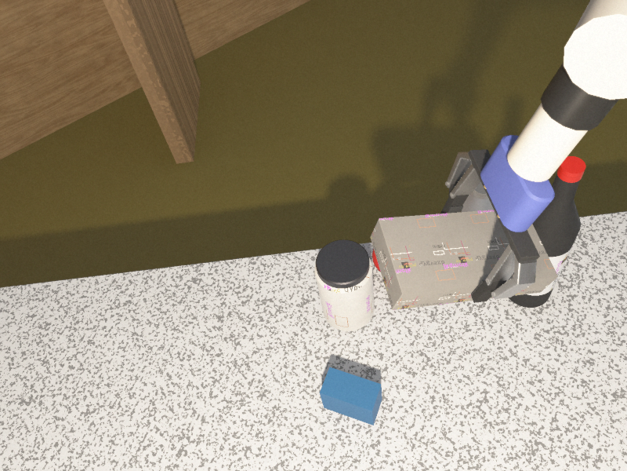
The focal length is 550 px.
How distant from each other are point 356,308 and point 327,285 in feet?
0.234

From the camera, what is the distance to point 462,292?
0.567 m

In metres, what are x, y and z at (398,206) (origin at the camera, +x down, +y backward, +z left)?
(-0.119, -2.241, -0.344)

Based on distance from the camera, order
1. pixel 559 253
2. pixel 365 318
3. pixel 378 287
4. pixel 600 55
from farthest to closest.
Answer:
pixel 378 287, pixel 365 318, pixel 559 253, pixel 600 55

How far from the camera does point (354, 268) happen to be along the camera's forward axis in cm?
82.2

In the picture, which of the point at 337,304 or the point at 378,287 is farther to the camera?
the point at 378,287

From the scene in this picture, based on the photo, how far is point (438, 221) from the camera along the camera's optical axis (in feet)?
1.961

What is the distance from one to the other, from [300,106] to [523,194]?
7.517ft

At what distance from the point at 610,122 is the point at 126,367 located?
2257 millimetres

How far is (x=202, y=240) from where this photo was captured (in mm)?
2253

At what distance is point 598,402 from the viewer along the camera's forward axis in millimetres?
815

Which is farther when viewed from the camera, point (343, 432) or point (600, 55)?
point (343, 432)

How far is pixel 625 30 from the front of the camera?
335mm

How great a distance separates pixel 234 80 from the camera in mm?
2846

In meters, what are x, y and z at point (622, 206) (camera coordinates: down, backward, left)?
(-0.109, -2.114, -1.179)

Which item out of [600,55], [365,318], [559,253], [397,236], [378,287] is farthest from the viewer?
[378,287]

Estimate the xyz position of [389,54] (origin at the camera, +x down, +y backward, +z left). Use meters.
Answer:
(-0.920, -2.825, -0.389)

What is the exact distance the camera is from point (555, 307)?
91.1 cm

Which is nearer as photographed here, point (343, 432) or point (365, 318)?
point (343, 432)

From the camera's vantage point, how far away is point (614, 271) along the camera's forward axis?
93.8 cm

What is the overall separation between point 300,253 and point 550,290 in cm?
43.2

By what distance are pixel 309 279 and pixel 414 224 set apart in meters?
0.434

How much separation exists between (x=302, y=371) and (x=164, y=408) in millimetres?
229
